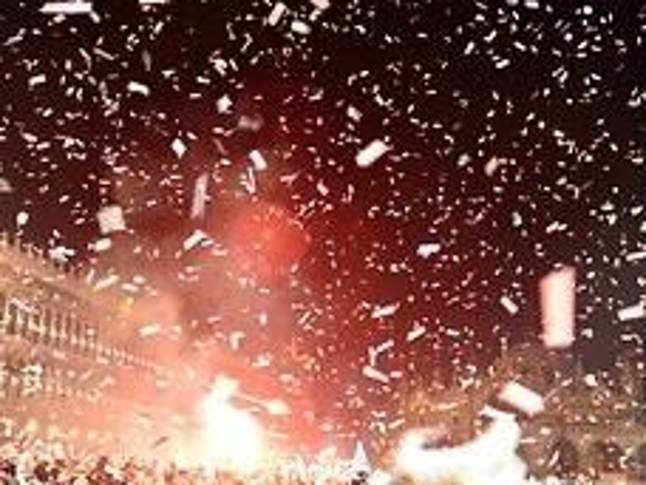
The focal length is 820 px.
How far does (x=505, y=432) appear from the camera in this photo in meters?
1.98

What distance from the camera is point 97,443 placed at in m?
61.5

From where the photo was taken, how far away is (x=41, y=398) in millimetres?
55213

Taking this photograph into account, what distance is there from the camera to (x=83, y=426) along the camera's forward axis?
6003 cm

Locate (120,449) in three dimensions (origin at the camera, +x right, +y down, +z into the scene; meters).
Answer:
(-16.47, 16.82, 63.75)

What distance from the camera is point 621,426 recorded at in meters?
71.1

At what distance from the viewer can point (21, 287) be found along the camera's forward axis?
183ft

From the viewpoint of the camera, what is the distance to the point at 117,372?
223ft

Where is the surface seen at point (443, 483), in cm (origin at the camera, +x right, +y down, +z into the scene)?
(27, 55, 184)

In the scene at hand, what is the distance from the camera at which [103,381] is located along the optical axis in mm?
65245

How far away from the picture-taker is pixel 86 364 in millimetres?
62888
